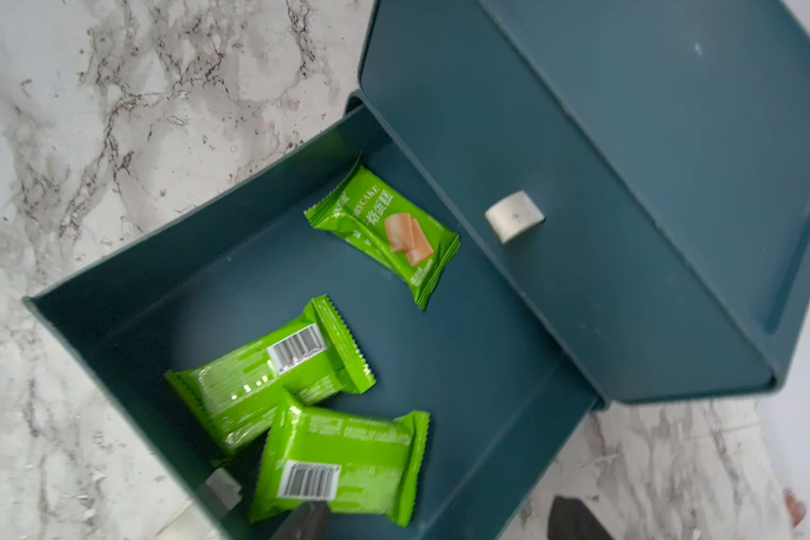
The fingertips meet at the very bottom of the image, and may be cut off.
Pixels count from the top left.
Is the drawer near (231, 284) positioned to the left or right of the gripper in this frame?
left
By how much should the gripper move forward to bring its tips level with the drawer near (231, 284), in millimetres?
approx. 134 millimetres
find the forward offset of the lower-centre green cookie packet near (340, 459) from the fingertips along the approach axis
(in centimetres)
approx. 7.9 centimetres
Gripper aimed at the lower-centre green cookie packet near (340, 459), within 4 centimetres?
no
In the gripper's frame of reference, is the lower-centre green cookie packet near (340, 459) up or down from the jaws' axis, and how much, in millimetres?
down: 64 millimetres
